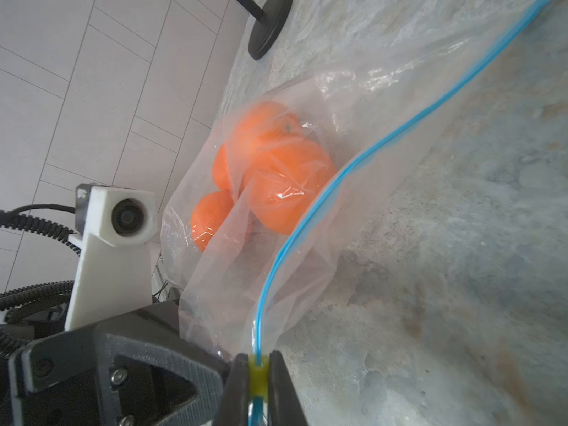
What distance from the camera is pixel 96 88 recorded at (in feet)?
1.711

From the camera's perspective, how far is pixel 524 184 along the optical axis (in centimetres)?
13.8

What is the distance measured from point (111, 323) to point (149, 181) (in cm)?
58.3

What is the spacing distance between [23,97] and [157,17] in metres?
0.340

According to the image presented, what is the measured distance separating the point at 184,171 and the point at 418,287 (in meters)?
0.647

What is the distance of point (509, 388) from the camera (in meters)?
0.118

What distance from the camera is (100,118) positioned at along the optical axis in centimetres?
53.5

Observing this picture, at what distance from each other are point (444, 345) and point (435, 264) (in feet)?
0.137

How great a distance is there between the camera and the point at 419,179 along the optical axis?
17.8 centimetres

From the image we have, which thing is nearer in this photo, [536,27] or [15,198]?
[536,27]

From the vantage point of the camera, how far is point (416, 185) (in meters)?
0.178

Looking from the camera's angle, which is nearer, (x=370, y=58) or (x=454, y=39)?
(x=454, y=39)

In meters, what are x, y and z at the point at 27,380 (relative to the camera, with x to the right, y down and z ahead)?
(-0.125, 0.076, 0.099)

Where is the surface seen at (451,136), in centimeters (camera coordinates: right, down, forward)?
(10.7, -4.6, 17.2)

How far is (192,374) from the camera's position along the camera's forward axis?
0.321 feet

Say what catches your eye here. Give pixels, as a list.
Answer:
- blue zip strip (302,227)

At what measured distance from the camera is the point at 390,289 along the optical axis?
16.9cm

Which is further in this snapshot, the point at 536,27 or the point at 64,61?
the point at 64,61
